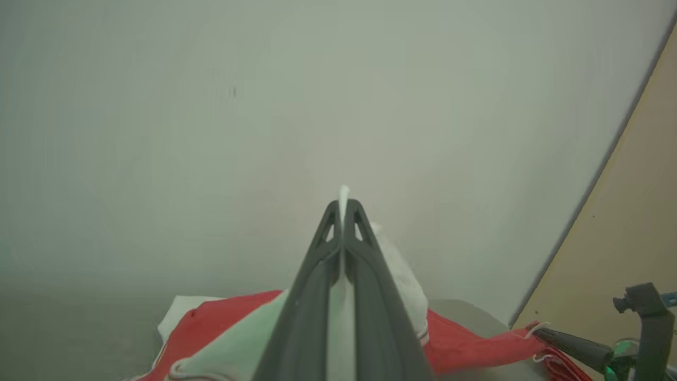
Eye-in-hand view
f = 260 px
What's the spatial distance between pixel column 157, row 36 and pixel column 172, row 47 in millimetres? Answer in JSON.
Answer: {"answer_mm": 18}
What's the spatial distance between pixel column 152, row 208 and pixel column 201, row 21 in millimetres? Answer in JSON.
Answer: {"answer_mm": 264}
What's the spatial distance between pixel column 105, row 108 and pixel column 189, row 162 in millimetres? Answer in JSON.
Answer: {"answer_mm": 112}
